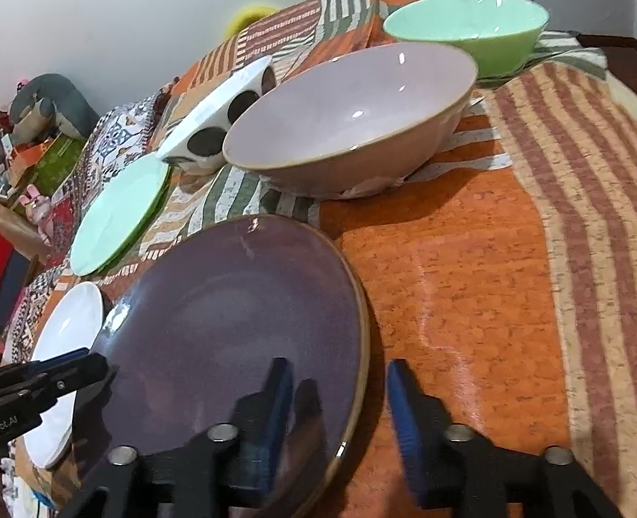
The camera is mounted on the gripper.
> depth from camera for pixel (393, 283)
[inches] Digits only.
5.6
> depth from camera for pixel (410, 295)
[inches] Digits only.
5.4
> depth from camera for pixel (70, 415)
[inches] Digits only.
8.4
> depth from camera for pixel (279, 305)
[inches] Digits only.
6.2
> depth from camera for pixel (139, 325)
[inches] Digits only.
7.7
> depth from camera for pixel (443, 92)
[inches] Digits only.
6.7
